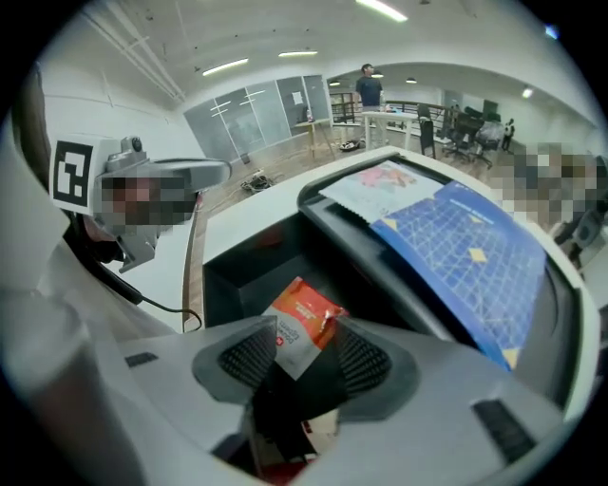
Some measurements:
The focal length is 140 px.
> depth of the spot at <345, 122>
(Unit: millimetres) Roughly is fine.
3910 mm.
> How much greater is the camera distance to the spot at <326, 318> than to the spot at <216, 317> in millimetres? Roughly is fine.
24 mm.
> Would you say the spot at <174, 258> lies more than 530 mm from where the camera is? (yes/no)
Yes.
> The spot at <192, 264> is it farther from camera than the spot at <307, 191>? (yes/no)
Yes.
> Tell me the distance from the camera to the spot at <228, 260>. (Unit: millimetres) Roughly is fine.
124 mm.
